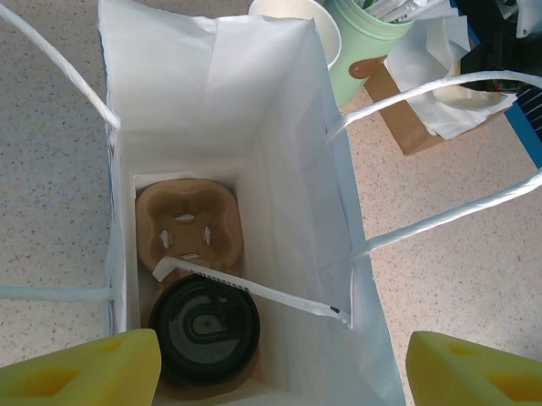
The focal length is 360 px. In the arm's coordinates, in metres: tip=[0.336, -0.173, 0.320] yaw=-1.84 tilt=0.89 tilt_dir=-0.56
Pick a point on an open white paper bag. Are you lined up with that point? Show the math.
Open white paper bag: at (296, 209)
Going straight down, the gripper lands at: (197, 350)
Error right in the image: about 0.048 m
Error up in the image: about 0.088 m
Image right, in the arm's axes = (cos(yaw), sin(yaw)) = (cos(-1.84), sin(-1.84)) = (-0.266, -0.964)
Image up, in the arm's axes = (-sin(yaw), cos(yaw)) = (0.964, -0.266)
Move = error right * image right + error up * image up = 0.048 * (-0.266, -0.964) + 0.088 * (0.964, -0.266) = (0.072, -0.070) m
Target = tip + move = (0.336, -0.173) + (0.072, -0.070) = (0.408, -0.243) m
Length of the move = sqrt(0.072^2 + (-0.070)^2) = 0.100 m
Lined up (within 0.02 m)? 0.100 >= 0.02, so no
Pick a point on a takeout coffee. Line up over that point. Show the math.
Takeout coffee: at (206, 329)
Going straight down, the gripper lands at: (197, 350)
Error right in the image: about 0.006 m
Error up in the image: about 0.015 m
Image right, in the arm's axes = (cos(yaw), sin(yaw)) = (cos(-1.84), sin(-1.84)) = (-0.266, -0.964)
Image up, in the arm's axes = (-sin(yaw), cos(yaw)) = (0.964, -0.266)
Move = error right * image right + error up * image up = 0.006 * (-0.266, -0.964) + 0.015 * (0.964, -0.266) = (0.013, -0.010) m
Target = tip + move = (0.336, -0.173) + (0.013, -0.010) = (0.349, -0.183) m
Length of the move = sqrt(0.013^2 + (-0.010)^2) = 0.016 m
Lined up before moving (within 0.02 m)? 0.016 < 0.02, so yes
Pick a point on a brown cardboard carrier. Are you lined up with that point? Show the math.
Brown cardboard carrier: at (189, 223)
Going straight down, the gripper lands at: (197, 350)
Error right in the image: about -0.010 m
Error up in the image: about 0.134 m
Image right, in the arm's axes = (cos(yaw), sin(yaw)) = (cos(-1.84), sin(-1.84)) = (-0.266, -0.964)
Image up, in the arm's axes = (-sin(yaw), cos(yaw)) = (0.964, -0.266)
Move = error right * image right + error up * image up = -0.010 * (-0.266, -0.964) + 0.134 * (0.964, -0.266) = (0.132, -0.026) m
Target = tip + move = (0.336, -0.173) + (0.132, -0.026) = (0.468, -0.199) m
Length of the move = sqrt(0.132^2 + (-0.026)^2) = 0.135 m
Lined up (within 0.02 m)? 0.135 >= 0.02, so no
